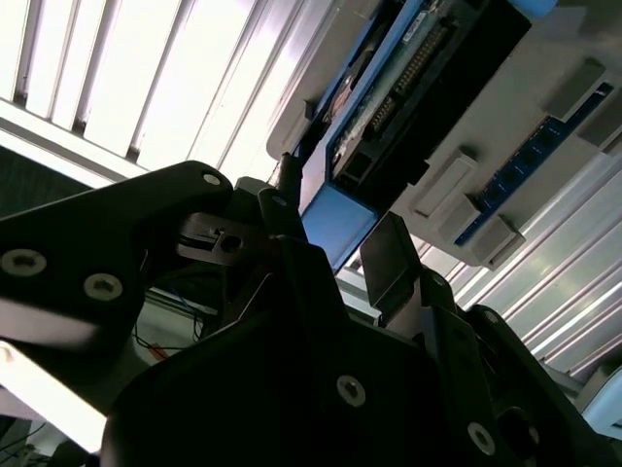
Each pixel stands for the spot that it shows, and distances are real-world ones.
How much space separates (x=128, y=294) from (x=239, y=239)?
0.04 meters

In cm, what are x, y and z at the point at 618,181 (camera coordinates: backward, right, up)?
(-29.0, 23.6, 3.8)

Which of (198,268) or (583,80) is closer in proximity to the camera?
(198,268)

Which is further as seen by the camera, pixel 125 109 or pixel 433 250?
pixel 433 250

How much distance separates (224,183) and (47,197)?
137.7 cm

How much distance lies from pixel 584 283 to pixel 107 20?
427 millimetres

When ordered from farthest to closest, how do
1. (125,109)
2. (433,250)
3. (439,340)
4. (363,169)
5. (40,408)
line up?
(433,250)
(125,109)
(363,169)
(439,340)
(40,408)

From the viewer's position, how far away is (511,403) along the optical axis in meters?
0.09

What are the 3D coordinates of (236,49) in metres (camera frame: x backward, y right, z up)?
(-0.245, -0.047, 0.117)

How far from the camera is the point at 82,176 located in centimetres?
29.1

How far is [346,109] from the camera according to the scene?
0.507ft

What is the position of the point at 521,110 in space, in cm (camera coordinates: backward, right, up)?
(-25.6, 14.2, 8.1)

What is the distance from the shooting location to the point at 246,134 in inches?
10.83

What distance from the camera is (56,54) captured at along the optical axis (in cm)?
24.7

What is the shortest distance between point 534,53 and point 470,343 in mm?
228

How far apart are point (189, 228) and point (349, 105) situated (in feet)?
0.28

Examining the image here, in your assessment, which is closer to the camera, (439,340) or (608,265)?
(439,340)

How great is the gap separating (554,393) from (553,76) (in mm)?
228

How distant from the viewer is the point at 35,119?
0.27 meters

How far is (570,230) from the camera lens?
0.31 metres

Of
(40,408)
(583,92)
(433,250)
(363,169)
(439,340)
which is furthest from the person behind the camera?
(433,250)

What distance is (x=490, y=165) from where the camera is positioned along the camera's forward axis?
0.907 ft

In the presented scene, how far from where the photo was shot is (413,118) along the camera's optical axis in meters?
0.12
